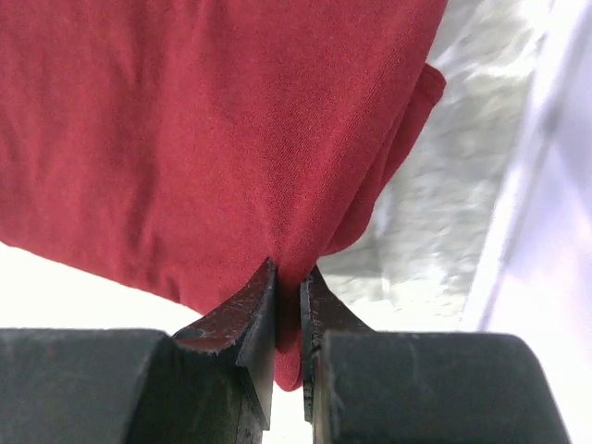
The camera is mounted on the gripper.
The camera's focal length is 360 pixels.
For this image, determine the depth of the surface at column 418, row 317. (in mm) Roughly is fine.
235 millimeters
From where this photo was taken, how far away is the surface at column 51, row 272, in mm? Roughly is fine.
272 millimeters
dist the surface at column 48, row 28 to the surface at column 445, row 225, in mm? Roughly is fine.
238 millimeters
What's the depth of the surface at column 445, row 225 in this frame, in mm? Roughly is fine.
204 millimeters
